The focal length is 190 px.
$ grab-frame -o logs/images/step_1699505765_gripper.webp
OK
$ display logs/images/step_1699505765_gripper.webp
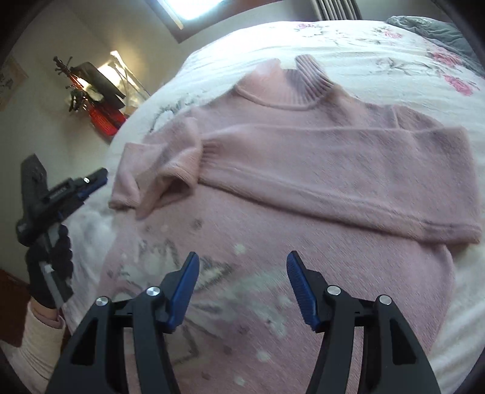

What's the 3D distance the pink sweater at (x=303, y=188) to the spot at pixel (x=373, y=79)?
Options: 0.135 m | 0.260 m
0.260 m

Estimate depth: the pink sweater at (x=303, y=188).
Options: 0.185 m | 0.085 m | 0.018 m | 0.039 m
0.185 m

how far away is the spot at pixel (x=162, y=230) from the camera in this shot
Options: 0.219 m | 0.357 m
0.219 m

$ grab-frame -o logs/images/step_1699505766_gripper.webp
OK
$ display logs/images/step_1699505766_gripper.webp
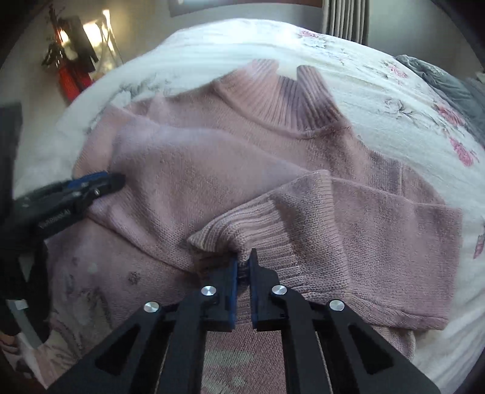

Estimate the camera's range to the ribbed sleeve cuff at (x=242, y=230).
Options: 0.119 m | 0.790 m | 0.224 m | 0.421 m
0.119 m

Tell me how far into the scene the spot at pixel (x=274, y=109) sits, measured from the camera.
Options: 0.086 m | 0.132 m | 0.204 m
0.204 m

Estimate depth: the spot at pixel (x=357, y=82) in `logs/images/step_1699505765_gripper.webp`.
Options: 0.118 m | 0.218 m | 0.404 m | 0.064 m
0.218 m

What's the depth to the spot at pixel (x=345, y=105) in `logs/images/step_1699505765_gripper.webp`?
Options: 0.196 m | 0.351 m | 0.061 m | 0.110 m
0.196 m

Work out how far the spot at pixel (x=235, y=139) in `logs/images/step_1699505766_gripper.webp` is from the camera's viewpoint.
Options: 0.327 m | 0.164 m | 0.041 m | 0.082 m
0.164 m

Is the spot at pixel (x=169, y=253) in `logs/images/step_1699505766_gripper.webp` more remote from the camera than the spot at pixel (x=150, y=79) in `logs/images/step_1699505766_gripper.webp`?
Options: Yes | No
No

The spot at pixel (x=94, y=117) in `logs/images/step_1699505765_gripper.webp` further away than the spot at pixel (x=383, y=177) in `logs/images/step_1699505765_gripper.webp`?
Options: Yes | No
Yes

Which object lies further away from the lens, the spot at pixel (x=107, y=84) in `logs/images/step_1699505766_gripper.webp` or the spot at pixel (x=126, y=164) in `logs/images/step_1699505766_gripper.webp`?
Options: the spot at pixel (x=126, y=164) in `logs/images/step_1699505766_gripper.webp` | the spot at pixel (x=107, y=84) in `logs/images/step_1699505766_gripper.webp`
the spot at pixel (x=107, y=84) in `logs/images/step_1699505766_gripper.webp`

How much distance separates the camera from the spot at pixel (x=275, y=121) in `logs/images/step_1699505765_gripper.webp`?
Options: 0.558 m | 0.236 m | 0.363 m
0.236 m

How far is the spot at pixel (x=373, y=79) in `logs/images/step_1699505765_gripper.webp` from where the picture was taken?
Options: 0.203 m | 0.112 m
0.203 m

